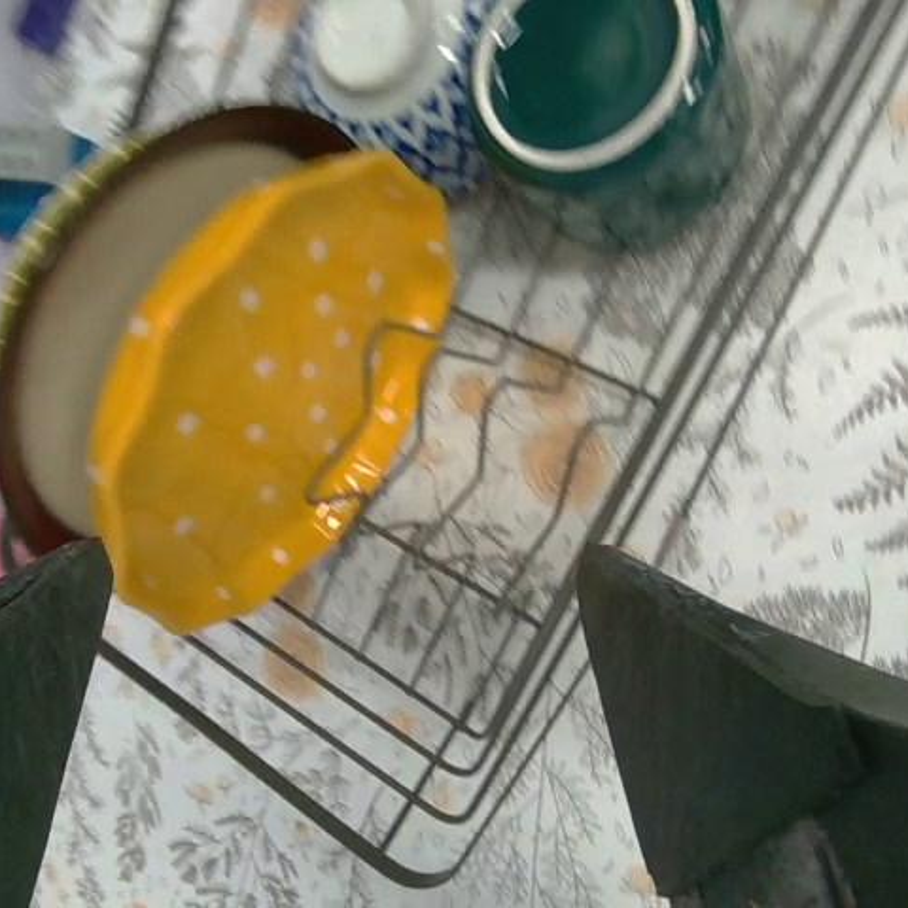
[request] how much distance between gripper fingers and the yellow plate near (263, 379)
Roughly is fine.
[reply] 16cm
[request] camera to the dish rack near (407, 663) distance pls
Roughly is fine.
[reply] 41cm
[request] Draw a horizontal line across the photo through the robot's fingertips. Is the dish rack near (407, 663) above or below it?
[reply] below
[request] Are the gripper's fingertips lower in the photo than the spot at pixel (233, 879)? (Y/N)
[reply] N
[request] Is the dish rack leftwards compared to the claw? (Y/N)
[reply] N
